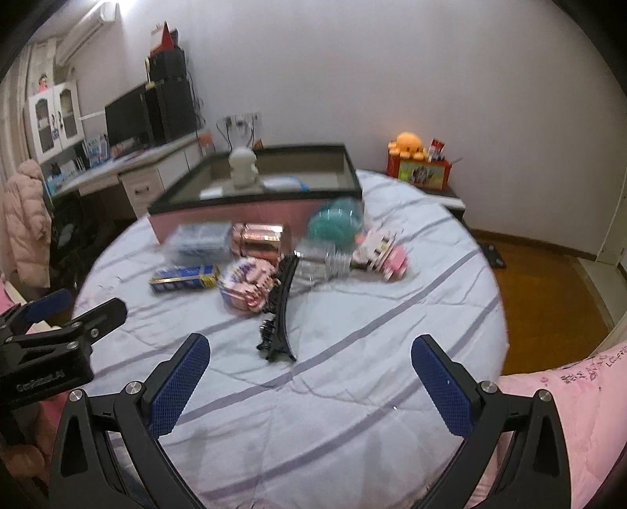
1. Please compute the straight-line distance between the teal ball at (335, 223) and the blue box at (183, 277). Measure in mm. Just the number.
164
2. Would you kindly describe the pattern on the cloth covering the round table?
The white cloth has greyish stripes running across it.
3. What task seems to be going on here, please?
It looks like small items on the table are being picked up, perhaps to be sorted into the open box.
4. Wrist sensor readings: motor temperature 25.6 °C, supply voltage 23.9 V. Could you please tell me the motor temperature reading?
The motor temperature reading is 25.6 °C.
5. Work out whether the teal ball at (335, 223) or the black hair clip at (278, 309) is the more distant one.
teal ball
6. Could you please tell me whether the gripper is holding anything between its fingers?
No, it isn't.
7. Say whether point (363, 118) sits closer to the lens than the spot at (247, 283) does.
no
